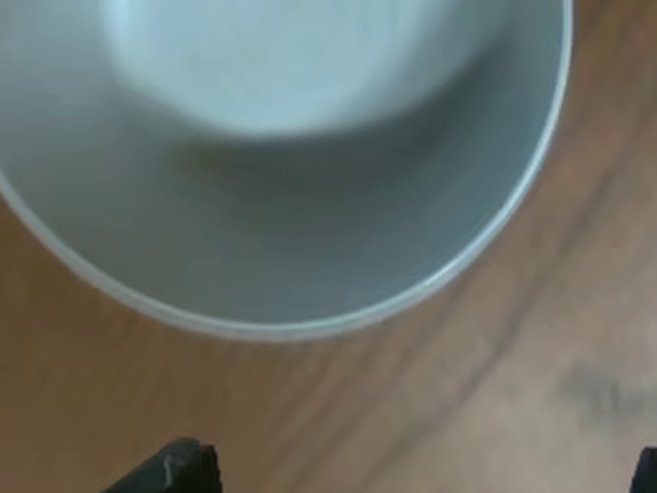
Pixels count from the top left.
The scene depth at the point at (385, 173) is 0.19 metres.
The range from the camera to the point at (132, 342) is 0.23 metres.
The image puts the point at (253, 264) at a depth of 0.18 metres.
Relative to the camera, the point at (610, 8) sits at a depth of 0.17 metres.
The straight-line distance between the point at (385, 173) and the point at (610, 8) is 0.06 metres.
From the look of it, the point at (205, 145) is 0.20 metres from the camera.
